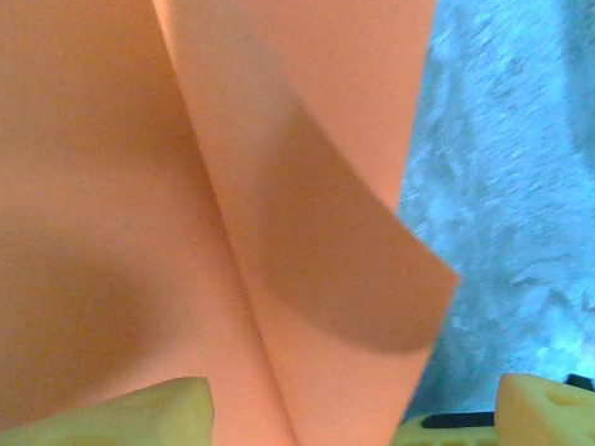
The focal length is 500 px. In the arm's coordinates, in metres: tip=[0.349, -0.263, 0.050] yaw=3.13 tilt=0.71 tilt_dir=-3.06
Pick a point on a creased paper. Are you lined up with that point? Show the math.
Creased paper: at (187, 191)
Where the gripper would land, going straight down: (257, 323)
Error right in the image ~ -0.012 m
Error up in the image ~ 0.036 m
Image right, in the arm's axes = (cos(yaw), sin(yaw)) = (cos(3.13), sin(3.13)) = (-1.000, 0.012)
Image up, in the arm's axes = (-sin(yaw), cos(yaw)) = (-0.012, -1.000)
Move = error right * image right + error up * image up = -0.012 * (-1.000, 0.012) + 0.036 * (-0.012, -1.000) = (0.012, -0.036) m
Target = tip + move = (0.349, -0.263) + (0.012, -0.036) = (0.361, -0.299) m
Distance to move = sqrt(0.012**2 + (-0.036)**2) = 0.038 m
Lined up (within 0.02 m)? 0.038 >= 0.02, so no
